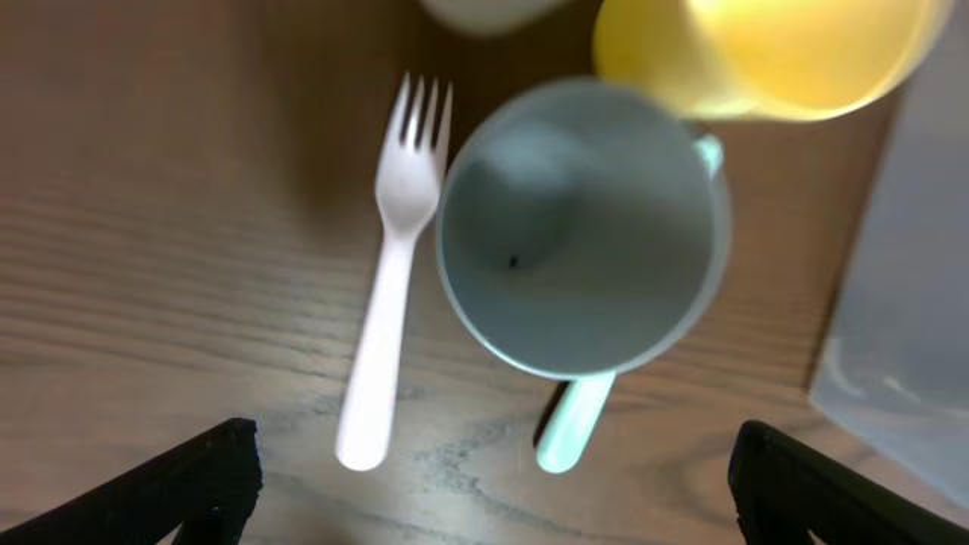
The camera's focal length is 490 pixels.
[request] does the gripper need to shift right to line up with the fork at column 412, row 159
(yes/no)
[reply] no
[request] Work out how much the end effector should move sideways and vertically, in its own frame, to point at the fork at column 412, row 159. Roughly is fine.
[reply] Left by 0.03m, up by 0.03m.
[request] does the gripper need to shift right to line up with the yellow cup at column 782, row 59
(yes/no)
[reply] yes
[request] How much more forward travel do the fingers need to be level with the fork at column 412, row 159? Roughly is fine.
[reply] About 0.12m.
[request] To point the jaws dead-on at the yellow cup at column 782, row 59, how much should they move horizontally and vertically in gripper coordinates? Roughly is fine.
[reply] Right by 0.09m, up by 0.07m.
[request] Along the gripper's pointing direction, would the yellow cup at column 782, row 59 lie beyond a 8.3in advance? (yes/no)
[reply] no
